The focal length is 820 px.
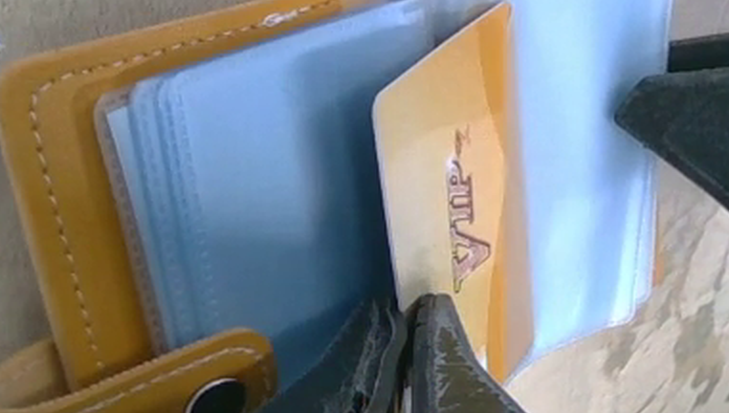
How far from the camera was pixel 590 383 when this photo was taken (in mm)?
240

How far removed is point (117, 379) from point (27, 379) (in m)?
0.013

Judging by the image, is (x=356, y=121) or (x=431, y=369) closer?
(x=431, y=369)

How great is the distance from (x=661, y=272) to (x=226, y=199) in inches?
6.62

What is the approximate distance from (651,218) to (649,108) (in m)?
0.039

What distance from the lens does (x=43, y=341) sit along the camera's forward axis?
123 mm

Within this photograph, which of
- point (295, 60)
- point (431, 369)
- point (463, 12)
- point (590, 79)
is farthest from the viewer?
point (590, 79)

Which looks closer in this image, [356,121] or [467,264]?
[356,121]

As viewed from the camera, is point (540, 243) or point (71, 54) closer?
point (71, 54)

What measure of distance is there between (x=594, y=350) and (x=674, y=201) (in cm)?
5.1

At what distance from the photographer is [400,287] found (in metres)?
0.141

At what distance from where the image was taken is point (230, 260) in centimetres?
12.7

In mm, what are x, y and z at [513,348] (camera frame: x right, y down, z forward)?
(34, 32, 184)

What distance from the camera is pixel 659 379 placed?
268mm

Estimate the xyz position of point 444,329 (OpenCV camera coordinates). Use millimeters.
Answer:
(12, 18, 121)

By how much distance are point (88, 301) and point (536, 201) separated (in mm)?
99

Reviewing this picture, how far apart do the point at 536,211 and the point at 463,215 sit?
0.031 metres

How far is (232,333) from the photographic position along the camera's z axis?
0.405 ft

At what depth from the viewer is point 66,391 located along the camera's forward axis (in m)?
0.121

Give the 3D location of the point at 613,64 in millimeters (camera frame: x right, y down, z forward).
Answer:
(56, -32, 179)

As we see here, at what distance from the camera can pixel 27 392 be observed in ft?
0.388

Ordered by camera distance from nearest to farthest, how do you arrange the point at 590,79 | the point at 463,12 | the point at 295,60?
the point at 295,60 → the point at 463,12 → the point at 590,79

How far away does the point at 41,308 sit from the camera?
0.132m
